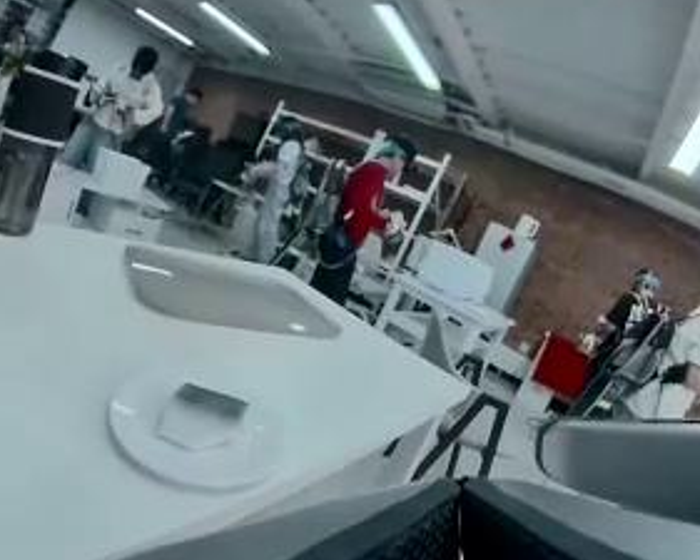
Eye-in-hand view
real distance the plate located at (155,441) to the spot at (237,464):
0.07 m
which nearer the spot at (529,133) vs the spot at (237,464):
the spot at (237,464)
estimated depth of the spot at (387,100):
4.85 m
depth of the spot at (614,68):
2.23 m
the plate located at (155,441) depth value:
0.28 m
the spot at (262,63) z distance from camera:
5.61 m
distance from camera to the spot at (629,197):
3.36 m
